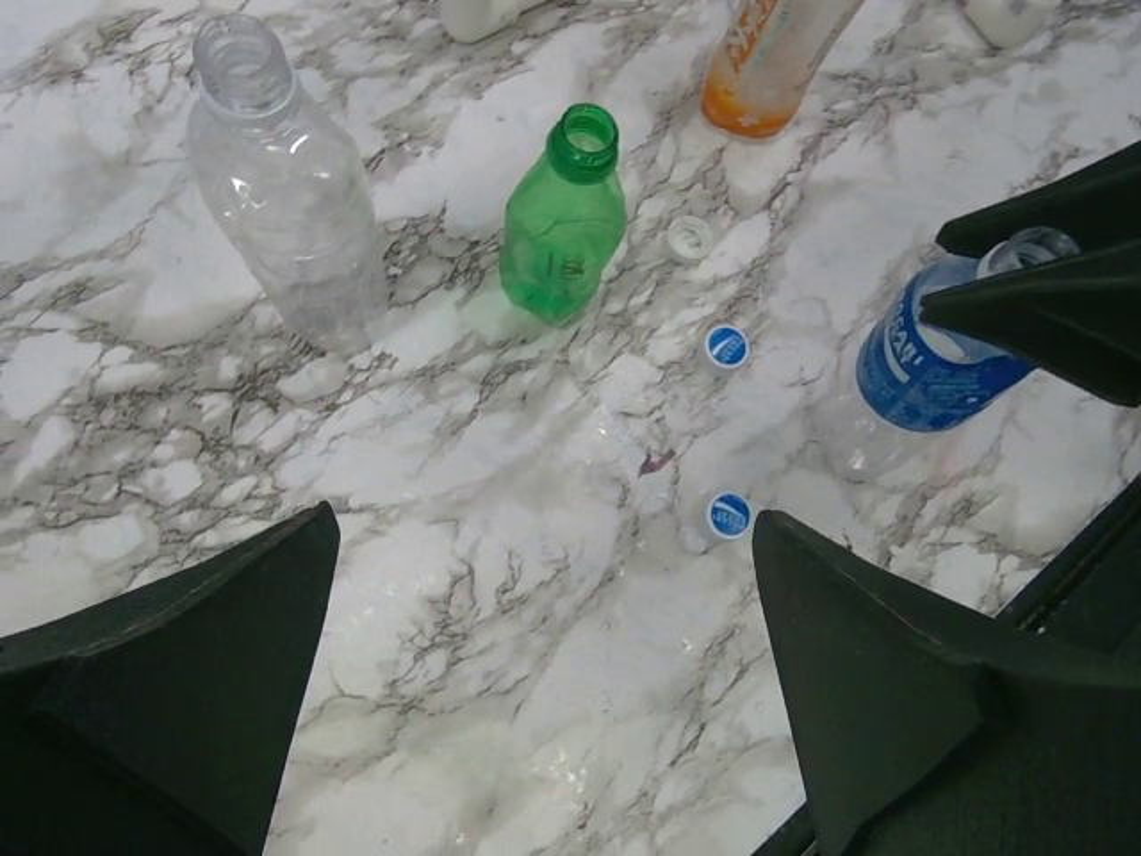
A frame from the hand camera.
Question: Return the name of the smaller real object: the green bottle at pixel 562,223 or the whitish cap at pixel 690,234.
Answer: the whitish cap

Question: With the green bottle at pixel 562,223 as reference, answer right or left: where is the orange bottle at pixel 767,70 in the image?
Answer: right

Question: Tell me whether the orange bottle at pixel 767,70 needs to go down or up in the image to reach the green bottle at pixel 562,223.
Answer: down

